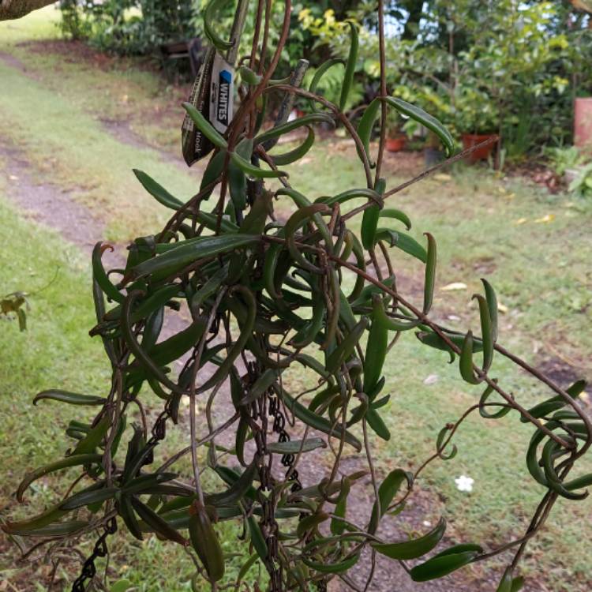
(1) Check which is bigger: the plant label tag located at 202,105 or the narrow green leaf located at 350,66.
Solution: plant label tag
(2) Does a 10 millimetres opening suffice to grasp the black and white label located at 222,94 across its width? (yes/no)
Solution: No
